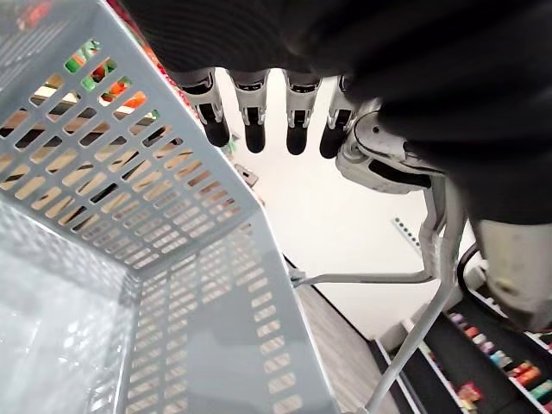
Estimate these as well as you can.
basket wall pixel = x=129, y=197
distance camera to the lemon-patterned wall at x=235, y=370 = no lemon-patterned wall in view
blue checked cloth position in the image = not in view
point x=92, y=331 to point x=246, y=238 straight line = 18.4 centimetres
